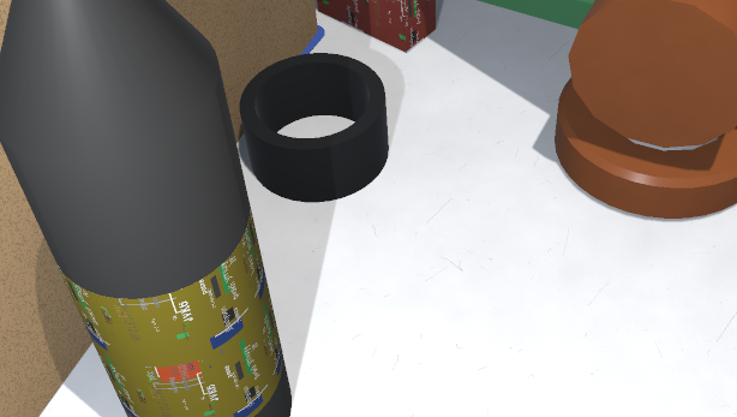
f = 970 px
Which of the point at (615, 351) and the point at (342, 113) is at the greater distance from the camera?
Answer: the point at (342, 113)
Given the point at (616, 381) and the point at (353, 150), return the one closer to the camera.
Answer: the point at (616, 381)
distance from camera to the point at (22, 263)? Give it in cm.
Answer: ~49.3 centimeters
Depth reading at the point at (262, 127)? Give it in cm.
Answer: ~62.3 centimeters
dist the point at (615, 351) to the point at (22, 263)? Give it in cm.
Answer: ~32.4 centimeters
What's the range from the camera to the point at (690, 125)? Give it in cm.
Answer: ~56.1 centimeters
